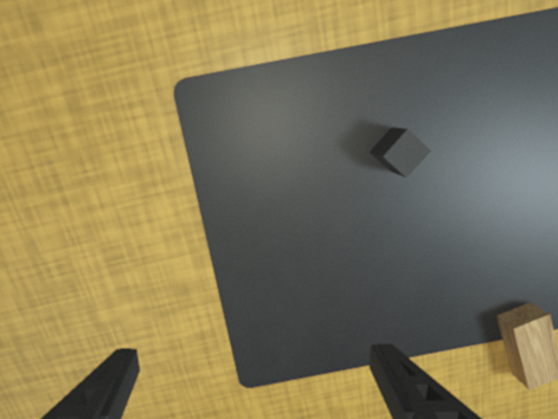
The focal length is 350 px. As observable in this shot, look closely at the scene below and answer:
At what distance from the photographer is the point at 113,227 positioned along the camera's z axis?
12.21 inches

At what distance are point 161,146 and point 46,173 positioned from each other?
104mm

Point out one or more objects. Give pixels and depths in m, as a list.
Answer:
- block [530, 345]: 0.391 m
- cube [399, 150]: 0.302 m

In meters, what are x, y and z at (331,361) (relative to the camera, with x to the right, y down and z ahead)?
(0.055, 0.166, 0.389)

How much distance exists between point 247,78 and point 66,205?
0.642 feet

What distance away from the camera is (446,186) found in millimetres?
350

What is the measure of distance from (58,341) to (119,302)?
0.078 meters

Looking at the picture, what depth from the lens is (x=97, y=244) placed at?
312 millimetres

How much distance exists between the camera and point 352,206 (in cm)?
34.1

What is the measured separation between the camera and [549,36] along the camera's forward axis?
32.5 centimetres

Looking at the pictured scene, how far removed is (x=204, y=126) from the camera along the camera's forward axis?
298 millimetres

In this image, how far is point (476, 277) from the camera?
0.386 m

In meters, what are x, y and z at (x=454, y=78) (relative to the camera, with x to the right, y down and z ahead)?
(0.150, -0.113, 0.322)

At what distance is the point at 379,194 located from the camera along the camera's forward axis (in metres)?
0.342
